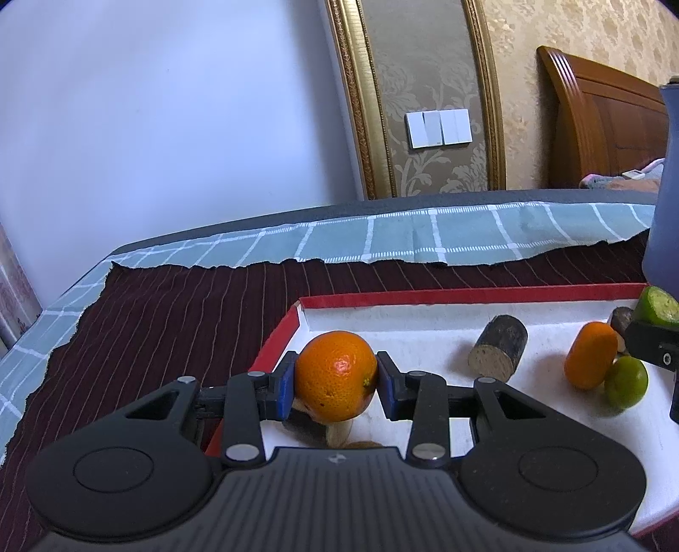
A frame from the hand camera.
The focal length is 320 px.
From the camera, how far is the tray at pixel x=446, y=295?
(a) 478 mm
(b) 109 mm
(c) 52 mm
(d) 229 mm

d

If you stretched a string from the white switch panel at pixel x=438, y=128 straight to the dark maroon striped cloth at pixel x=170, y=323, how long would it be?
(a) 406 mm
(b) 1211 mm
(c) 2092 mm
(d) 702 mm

d

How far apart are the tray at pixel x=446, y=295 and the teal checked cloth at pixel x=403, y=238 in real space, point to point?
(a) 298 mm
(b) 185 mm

b

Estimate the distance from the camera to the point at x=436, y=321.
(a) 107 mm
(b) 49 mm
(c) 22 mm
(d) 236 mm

d

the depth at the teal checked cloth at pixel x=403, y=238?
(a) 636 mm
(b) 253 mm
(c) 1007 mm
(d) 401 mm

d

